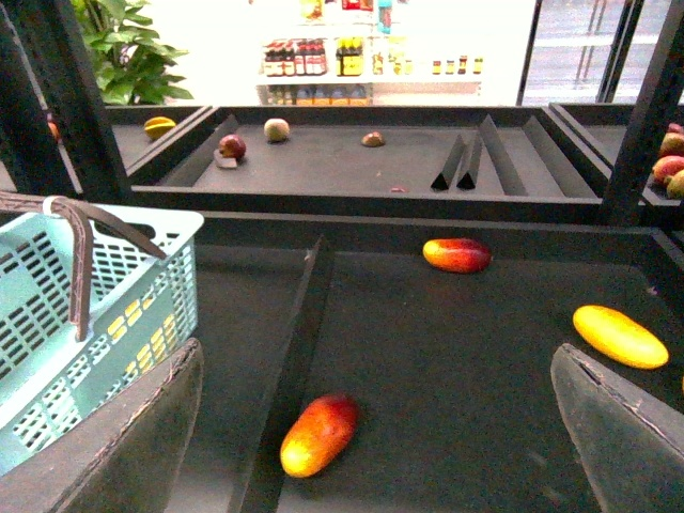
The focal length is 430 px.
distance from camera to the surface at 581,438: 8.9 cm
true distance the surface at 93,158 to the surface at 401,182: 75.5 cm
the yellow elongated fruit at 620,337 distance from lens: 59.6 cm
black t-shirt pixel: no black t-shirt in this image
